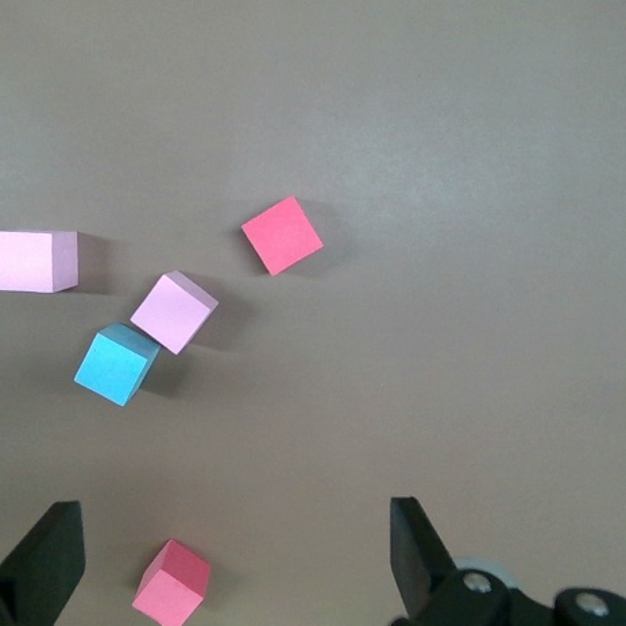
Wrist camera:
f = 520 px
How far forward along the tool axis does the light blue block at x=118, y=359 sit relative to the gripper's fingertips?
=> ~37.3 centimetres.
Closer to the TCP: the pink block at x=283, y=238 or the pink cube at x=34, y=259?
=> The pink block.
Is the tool tip left of the light blue block at x=118, y=359? (yes/no)
=> No.
